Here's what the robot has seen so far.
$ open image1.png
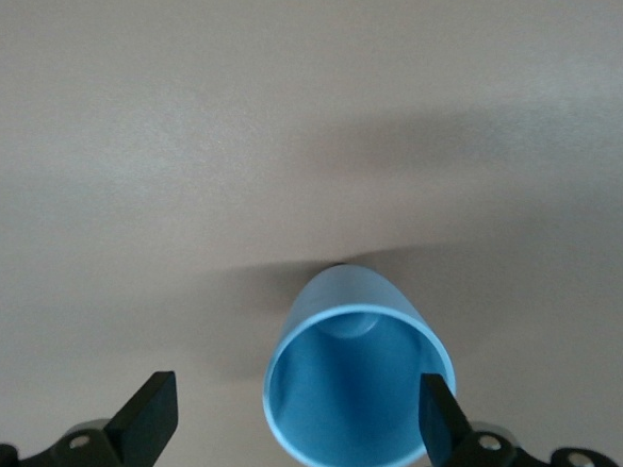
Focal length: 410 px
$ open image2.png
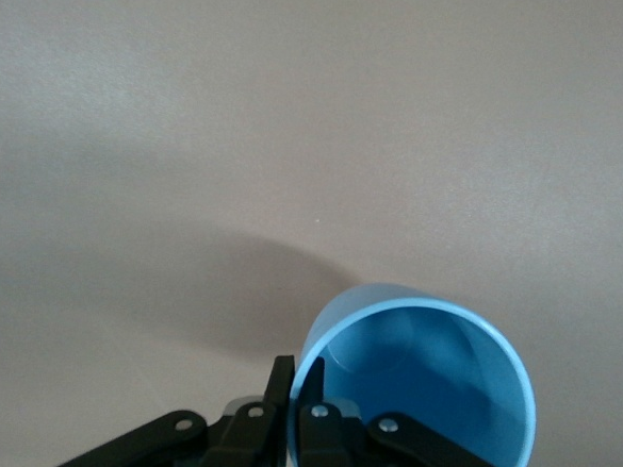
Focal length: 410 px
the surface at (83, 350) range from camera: 258mm
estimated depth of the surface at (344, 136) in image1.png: 243mm
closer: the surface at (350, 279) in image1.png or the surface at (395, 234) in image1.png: the surface at (350, 279) in image1.png
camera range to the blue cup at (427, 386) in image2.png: 197mm
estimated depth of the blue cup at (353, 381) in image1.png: 221mm
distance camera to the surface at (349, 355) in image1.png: 245mm
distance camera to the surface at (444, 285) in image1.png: 259mm
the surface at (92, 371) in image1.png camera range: 274mm
